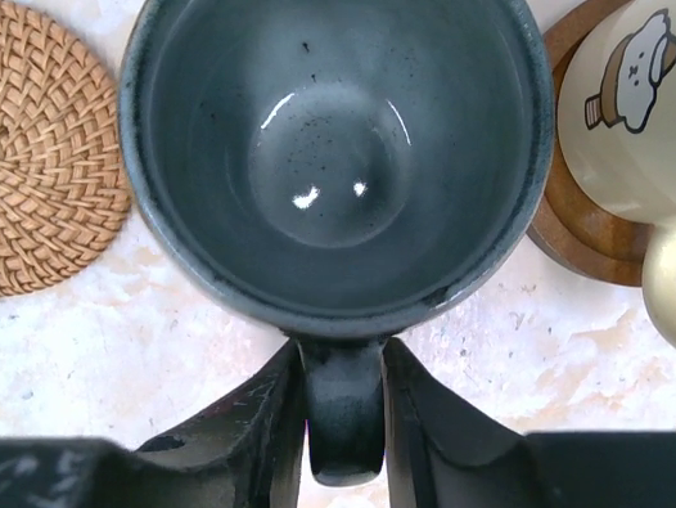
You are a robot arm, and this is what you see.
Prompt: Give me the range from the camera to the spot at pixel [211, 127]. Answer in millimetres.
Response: 113

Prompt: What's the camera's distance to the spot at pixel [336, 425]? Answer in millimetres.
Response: 106

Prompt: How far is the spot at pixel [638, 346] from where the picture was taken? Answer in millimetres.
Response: 196

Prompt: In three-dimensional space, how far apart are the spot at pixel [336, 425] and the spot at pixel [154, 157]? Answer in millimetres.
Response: 64

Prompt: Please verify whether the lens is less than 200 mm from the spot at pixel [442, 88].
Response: Yes.

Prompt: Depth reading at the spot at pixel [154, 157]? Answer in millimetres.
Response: 93

